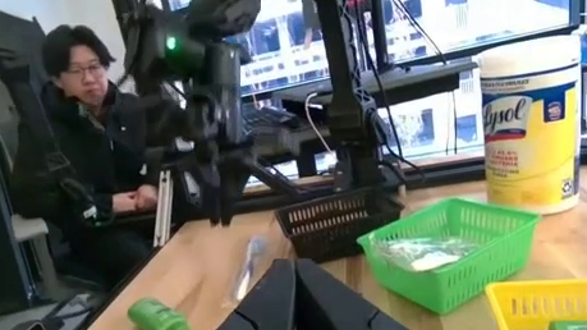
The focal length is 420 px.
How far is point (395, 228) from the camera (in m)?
0.466
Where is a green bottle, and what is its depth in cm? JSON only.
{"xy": [152, 316], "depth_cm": 45.4}
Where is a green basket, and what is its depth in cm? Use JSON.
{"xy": [513, 227], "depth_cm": 43.5}
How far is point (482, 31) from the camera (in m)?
3.230
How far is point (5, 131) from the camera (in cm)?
241.7
